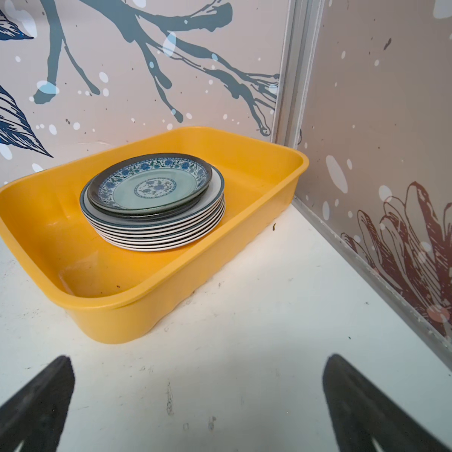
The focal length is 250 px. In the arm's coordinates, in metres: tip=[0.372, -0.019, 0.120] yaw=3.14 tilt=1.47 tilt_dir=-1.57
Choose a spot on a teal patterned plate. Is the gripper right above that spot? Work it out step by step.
Teal patterned plate: pixel (151, 187)
Going straight down, the gripper lands: below the picture
Offset right in the picture ≈ -0.057 m
Offset up in the picture ≈ 0.245 m
Picture right, in the arm's axes = (cos(yaw), sin(yaw)) = (cos(3.14), sin(3.14)) = (-1.000, 0.002)
Picture up, in the arm's axes = (-sin(yaw), cos(yaw)) = (-0.002, -1.000)
Move = offset right × picture right + offset up × picture up = -0.057 × (-1.000, 0.002) + 0.245 × (-0.002, -1.000) = (0.057, -0.245) m
Target = tip + move = (0.372, -0.019) + (0.057, -0.245) = (0.429, -0.264) m
Distance to move = √(0.057² + (-0.245)²) = 0.252 m
Lined up (within 0.02 m)? 0.252 ≥ 0.02, so no
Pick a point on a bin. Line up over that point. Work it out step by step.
Bin: pixel (113, 313)
Going straight down, the gripper lands: below the picture
Offset right in the picture ≈ -0.057 m
Offset up in the picture ≈ 0.062 m
Picture right, in the arm's axes = (cos(yaw), sin(yaw)) = (cos(3.14), sin(3.14)) = (-1.000, 0.002)
Picture up, in the arm's axes = (-sin(yaw), cos(yaw)) = (-0.002, -1.000)
Move = offset right × picture right + offset up × picture up = -0.057 × (-1.000, 0.002) + 0.062 × (-0.002, -1.000) = (0.057, -0.062) m
Target = tip + move = (0.372, -0.019) + (0.057, -0.062) = (0.429, -0.081) m
Distance to move = √(0.057² + (-0.062)²) = 0.084 m
Lined up to begin with (within 0.02 m)? 0.084 ≥ 0.02, so no
